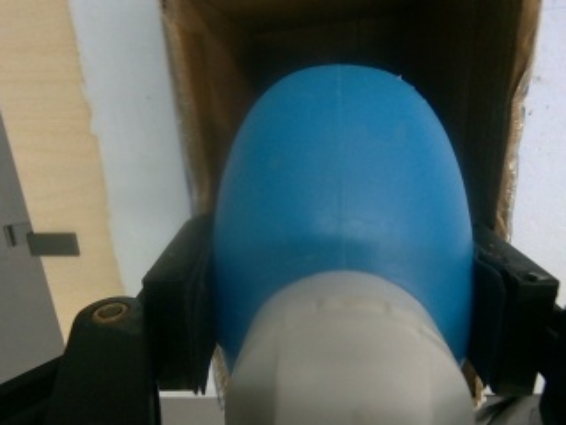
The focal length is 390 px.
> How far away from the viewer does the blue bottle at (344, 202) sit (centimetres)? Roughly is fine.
approx. 7 centimetres
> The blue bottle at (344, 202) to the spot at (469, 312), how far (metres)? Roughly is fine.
approx. 0.04 metres
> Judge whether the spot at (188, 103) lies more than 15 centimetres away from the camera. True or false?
false
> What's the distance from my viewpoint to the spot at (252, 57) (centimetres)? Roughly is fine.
approx. 22 centimetres
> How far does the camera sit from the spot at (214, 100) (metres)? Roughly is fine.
approx. 0.14 metres
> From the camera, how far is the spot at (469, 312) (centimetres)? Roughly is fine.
approx. 8 centimetres
